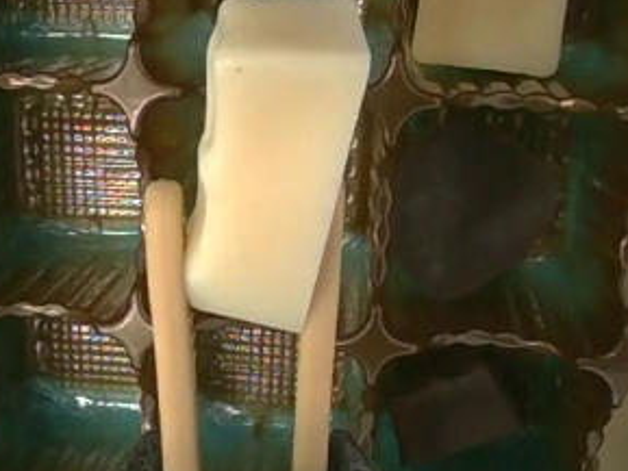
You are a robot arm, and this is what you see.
**Question:** Which has the larger depth value, the spot at pixel (127,14) or the spot at pixel (329,198)?
**Answer:** spot at pixel (127,14)

**Question:** Could you estimate how far the spot at pixel (457,111) is from the camera? (in inches)
**Answer:** 6.4

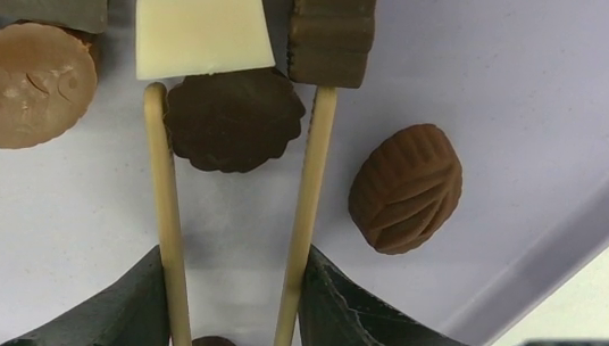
**Question:** Which has the larger depth value, the spot at pixel (472,3) or the spot at pixel (91,5)?
**Answer:** spot at pixel (472,3)

**Question:** Could you estimate how far the spot at pixel (74,198) is from the camera? (in inches)
**Answer:** 5.2

